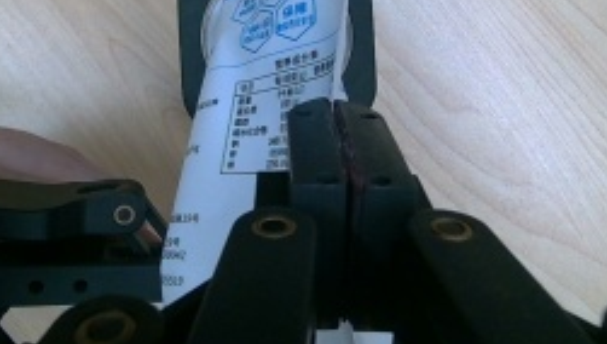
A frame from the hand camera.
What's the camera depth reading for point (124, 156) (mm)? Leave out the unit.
273
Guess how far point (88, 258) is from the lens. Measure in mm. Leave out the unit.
132
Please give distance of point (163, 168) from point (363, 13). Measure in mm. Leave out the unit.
138
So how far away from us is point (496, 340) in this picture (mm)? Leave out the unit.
57
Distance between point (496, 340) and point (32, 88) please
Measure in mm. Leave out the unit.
271
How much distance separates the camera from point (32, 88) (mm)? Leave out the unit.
266
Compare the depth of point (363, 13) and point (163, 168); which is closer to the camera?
point (363, 13)
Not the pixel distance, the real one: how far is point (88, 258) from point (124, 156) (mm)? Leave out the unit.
150
